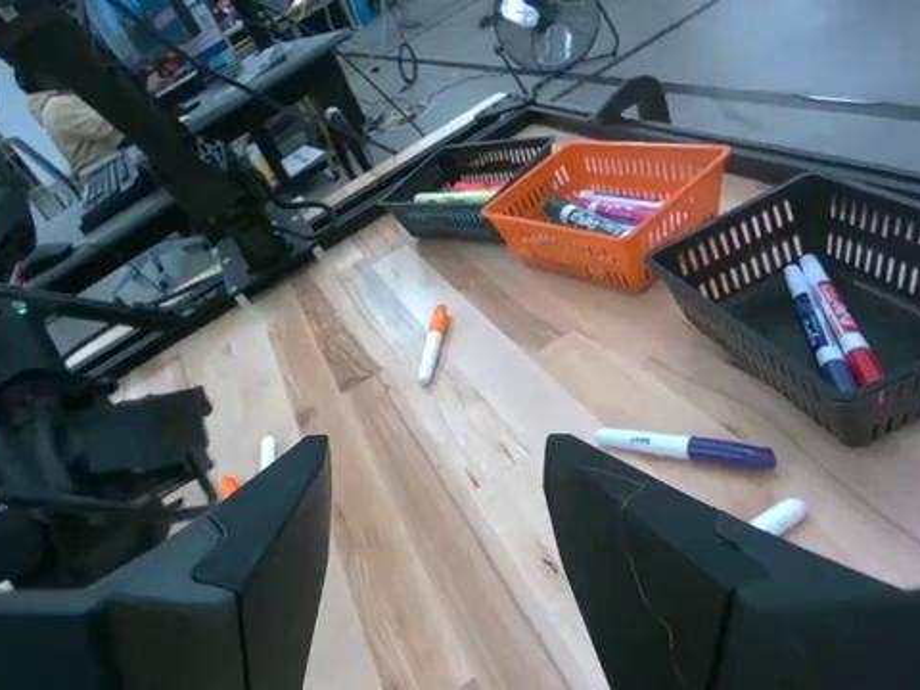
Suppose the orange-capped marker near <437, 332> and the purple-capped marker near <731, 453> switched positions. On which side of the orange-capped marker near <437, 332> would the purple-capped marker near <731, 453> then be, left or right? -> left
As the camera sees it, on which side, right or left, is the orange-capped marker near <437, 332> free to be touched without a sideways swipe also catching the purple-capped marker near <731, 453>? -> left
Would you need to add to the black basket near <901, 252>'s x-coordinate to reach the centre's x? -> no
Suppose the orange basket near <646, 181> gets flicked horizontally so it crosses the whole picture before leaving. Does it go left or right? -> left
